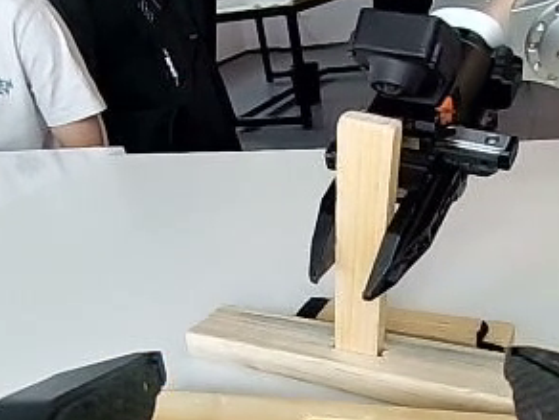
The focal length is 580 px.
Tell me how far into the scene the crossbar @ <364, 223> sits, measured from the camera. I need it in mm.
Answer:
282 millimetres
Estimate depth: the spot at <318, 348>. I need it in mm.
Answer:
311 millimetres
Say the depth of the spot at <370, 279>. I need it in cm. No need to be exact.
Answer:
28 centimetres
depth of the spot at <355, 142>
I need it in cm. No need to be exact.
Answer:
27 centimetres
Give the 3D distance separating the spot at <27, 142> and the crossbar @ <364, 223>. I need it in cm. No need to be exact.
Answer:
96 centimetres
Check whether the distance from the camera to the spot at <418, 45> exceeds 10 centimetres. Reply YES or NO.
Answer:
YES
